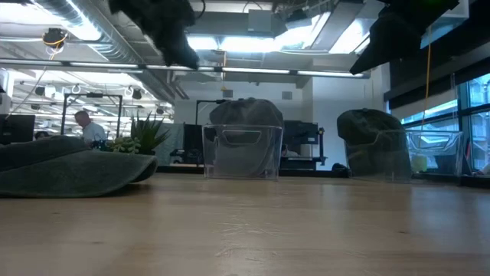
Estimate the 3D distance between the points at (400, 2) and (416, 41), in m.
0.078
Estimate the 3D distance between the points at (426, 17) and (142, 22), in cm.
48.6
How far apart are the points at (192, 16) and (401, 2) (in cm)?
39.6
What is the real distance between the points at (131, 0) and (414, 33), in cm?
49.9
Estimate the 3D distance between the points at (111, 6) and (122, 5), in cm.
2.1
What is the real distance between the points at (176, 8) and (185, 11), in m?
0.063
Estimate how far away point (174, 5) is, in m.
0.443
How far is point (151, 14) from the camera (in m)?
0.433
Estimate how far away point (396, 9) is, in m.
0.336
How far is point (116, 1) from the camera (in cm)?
50.6
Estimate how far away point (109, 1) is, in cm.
49.5
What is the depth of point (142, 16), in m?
0.502
